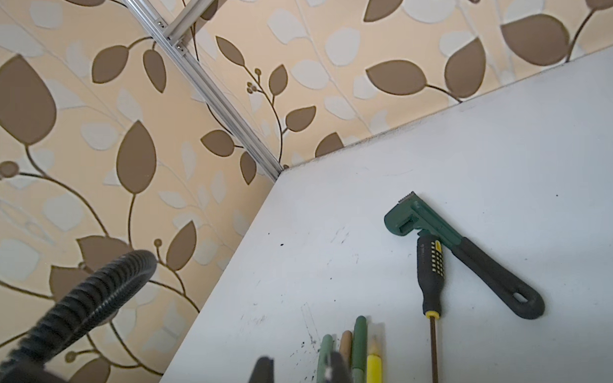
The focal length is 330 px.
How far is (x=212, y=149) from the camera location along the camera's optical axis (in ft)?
2.754

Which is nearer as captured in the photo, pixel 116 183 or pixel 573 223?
pixel 573 223

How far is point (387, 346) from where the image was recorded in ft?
1.199

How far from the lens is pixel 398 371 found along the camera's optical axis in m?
0.339

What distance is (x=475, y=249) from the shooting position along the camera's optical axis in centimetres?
36.4

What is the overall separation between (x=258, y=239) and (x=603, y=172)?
1.844 feet

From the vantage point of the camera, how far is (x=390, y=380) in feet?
1.112

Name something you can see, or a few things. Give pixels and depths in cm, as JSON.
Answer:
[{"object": "wrench", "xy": [464, 252], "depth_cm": 37.0}]

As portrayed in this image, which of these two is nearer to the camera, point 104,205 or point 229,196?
point 104,205

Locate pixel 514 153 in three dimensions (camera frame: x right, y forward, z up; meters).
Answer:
(0.271, 0.445, 0.047)

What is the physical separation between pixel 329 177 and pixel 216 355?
0.382m

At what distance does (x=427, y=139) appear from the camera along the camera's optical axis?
0.583 m

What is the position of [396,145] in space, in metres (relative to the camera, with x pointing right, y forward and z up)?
(0.169, 0.637, 0.082)

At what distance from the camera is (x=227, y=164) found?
0.863 metres

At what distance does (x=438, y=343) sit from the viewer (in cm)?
33.5

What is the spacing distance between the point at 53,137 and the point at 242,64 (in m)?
0.402

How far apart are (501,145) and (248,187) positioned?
0.609m

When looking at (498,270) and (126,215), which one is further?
(126,215)
